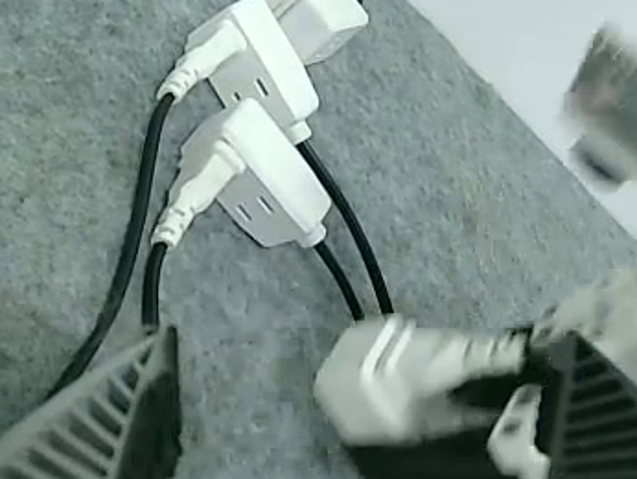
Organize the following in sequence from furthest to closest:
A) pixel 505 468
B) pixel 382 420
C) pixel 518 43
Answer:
pixel 518 43 → pixel 382 420 → pixel 505 468

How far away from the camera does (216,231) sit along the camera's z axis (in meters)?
0.285

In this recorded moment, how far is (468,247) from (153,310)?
24.1 centimetres

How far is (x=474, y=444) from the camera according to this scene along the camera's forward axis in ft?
0.745

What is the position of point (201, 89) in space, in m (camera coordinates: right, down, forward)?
(-0.044, -0.057, 0.309)

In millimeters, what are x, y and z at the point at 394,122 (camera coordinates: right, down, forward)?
(40, -61, 436)

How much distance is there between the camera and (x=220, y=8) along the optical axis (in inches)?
13.37

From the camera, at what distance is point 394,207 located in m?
0.400

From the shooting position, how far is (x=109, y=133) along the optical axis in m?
0.260

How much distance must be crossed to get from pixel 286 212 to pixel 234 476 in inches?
3.40

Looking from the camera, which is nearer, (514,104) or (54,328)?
(54,328)

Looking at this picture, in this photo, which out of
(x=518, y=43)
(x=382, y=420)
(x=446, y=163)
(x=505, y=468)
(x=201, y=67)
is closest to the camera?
(x=505, y=468)

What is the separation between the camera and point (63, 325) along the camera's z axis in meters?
0.219

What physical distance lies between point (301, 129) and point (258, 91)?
2.3 cm

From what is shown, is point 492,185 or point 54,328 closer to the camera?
point 54,328

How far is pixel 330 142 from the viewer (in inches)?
14.67

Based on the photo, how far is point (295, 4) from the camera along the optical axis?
1.147 ft

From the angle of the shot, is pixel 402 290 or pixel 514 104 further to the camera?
pixel 514 104

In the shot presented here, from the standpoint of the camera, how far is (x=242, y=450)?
0.840 ft

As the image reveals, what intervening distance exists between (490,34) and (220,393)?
0.368m

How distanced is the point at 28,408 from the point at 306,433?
107 millimetres

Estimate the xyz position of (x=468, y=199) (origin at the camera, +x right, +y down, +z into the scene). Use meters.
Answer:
(0.084, -0.022, 0.471)

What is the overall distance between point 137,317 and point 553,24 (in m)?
0.397
